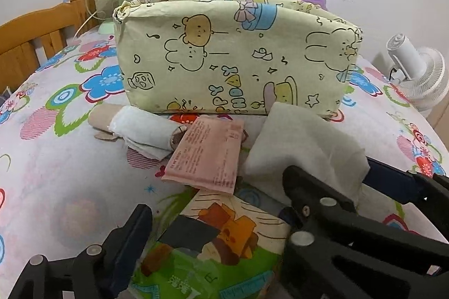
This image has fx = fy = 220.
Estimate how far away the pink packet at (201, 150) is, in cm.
13.7
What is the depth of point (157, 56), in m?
0.141
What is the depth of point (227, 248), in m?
0.086
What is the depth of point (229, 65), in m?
0.152
